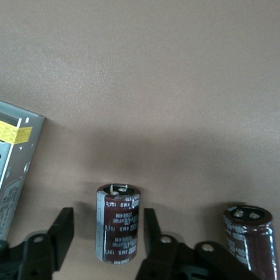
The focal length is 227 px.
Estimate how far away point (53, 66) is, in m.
0.160
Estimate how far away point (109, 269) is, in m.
0.178
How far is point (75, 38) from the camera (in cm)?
15.8
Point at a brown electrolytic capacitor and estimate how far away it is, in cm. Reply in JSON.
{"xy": [117, 223], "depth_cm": 14.4}
